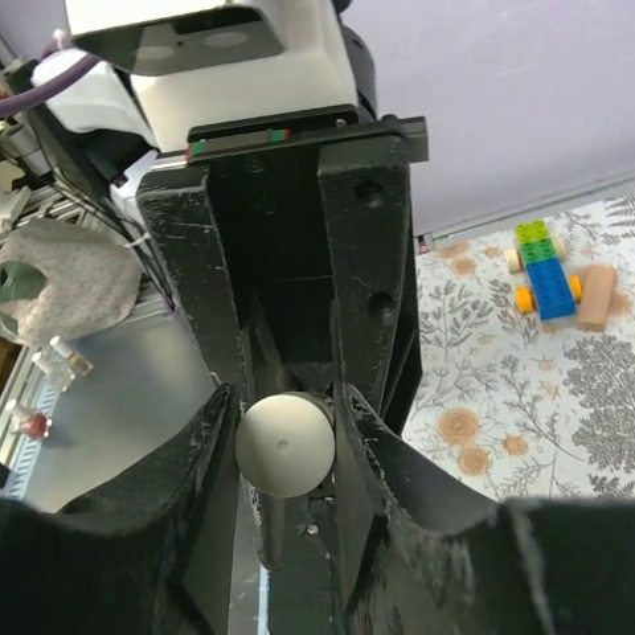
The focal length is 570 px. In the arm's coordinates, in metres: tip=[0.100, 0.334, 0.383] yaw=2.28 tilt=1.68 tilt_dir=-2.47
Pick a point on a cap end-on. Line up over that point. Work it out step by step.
Cap end-on: pixel (287, 446)
Going straight down, the gripper lands: below the image
Gap right in the image ~ 0.002 m
Gap up in the image ~ -0.020 m, after correcting for the viewing angle (in raw pixels, the point is above the landing spot)
Image right, in the arm's axes = (cos(yaw), sin(yaw)) = (cos(2.28), sin(2.28)) = (-0.651, 0.759)
Image up, in the arm's axes = (-sin(yaw), cos(yaw)) = (-0.759, -0.651)
Move = gap right * image right + gap up * image up = 0.002 * (-0.651, 0.759) + (-0.020) * (-0.759, -0.651) = (0.014, 0.015) m
Target = tip + move = (0.100, 0.334) + (0.014, 0.015) = (0.114, 0.349) m
Distance to move = sqrt(0.014**2 + 0.015**2) = 0.021 m
Lined up before moving (within 0.02 m)? 0.021 >= 0.02, so no
